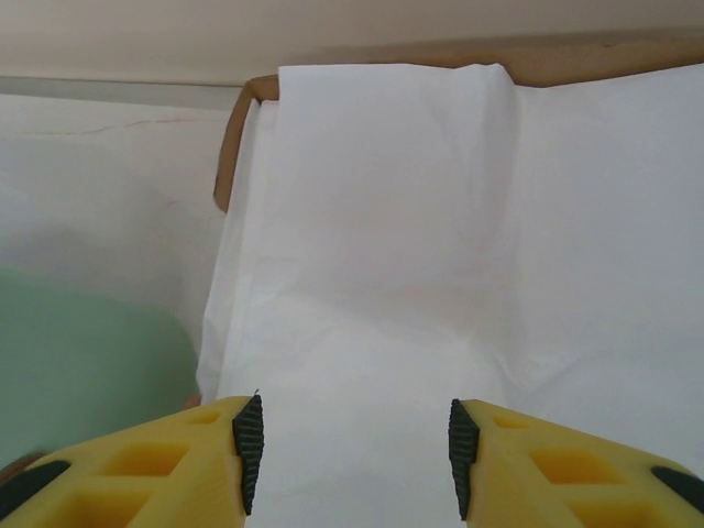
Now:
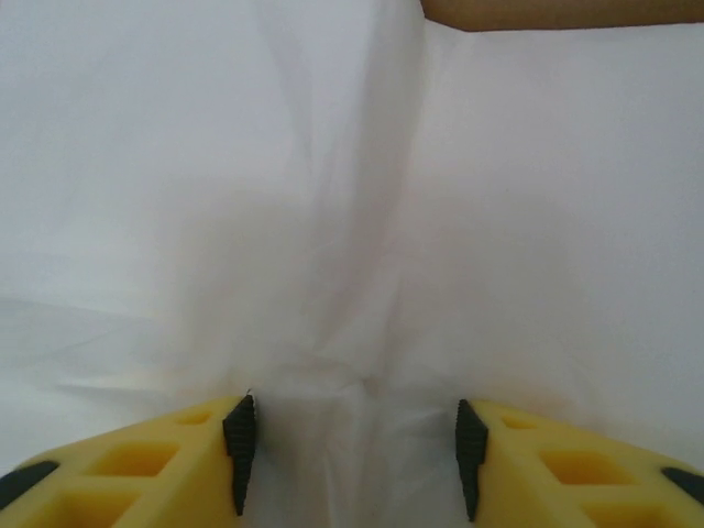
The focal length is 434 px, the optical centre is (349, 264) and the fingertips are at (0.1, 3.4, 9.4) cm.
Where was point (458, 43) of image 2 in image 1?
[537, 97]
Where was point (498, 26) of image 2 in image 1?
[562, 82]
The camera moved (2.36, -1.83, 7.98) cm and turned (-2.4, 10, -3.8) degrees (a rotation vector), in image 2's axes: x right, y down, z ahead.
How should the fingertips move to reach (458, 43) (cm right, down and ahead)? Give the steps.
In image 1: (537, 97)
Lens distortion: small
Corrected for the turn = (537, 97) rotated by (2.4, -10, 3.8) degrees = (465, 96)
Disparity in y = 96 - 43 = 53 px
Pixels from centre = 96 - 264 = -168 px
Depth = (focal length · move down - pixels from centre · move ahead) / disparity = (434 · (-1.83) - (-168) · 7.98) / 53 = (-794.22 - (-1340.64)) / 53 = 546.42 / 53 = 10.3 cm
Right of the camera = (x - centre x) · depth / focal length = (458 - 349) · 10.3 / 434 = 2.6 cm
Down from the camera = (y - centre y) · depth / focal length = (43 - 264) · 10.3 / 434 = -5.2 cm
Offset = (right, down, depth) - fingertips = (2.6, -5.2, 10.3) - (0.1, 3.4, 9.4) = (2.5, -8.6, 0.9) cm
Would closing now pinch that exact spot? no
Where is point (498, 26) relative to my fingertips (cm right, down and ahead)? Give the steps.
In image 1: (562, 82)
Lens distortion: small
Corrected for the turn = (562, 82) rotated by (2.4, -10, 3.8) degrees = (489, 85)
Disparity in y = 85 - 26 = 59 px
Pixels from centre = 85 - 264 = -179 px
Depth = (focal length · move down - pixels from centre · move ahead) / disparity = (434 · (-1.83) - (-179) · 7.98) / 59 = (-794.22 - (-1428.42)) / 59 = 634.2 / 59 = 10.7 cm
Right of the camera = (x - centre x) · depth / focal length = (498 - 349) · 10.7 / 434 = 3.7 cm
Down from the camera = (y - centre y) · depth / focal length = (26 - 264) · 10.7 / 434 = -5.9 cm
Offset = (right, down, depth) - fingertips = (3.7, -5.9, 10.7) - (0.1, 3.4, 9.4) = (3.6, -9.3, 1.3) cm
Would closing now pinch that exact spot? no
